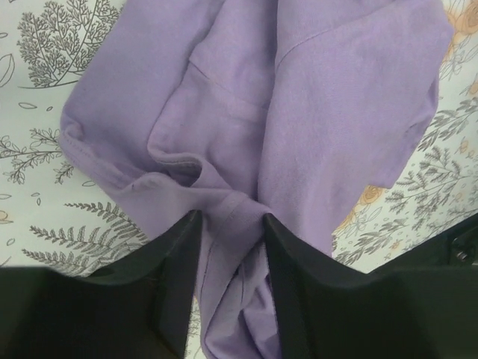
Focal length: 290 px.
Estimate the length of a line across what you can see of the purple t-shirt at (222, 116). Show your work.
True size ~ 17.4 cm
Edges: (103, 44), (357, 199)
Size in pixels = sqrt((357 - 103)**2 + (199 - 44)**2) = 298 px
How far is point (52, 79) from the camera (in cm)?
17.0
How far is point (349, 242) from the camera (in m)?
0.314
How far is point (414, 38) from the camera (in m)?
0.142
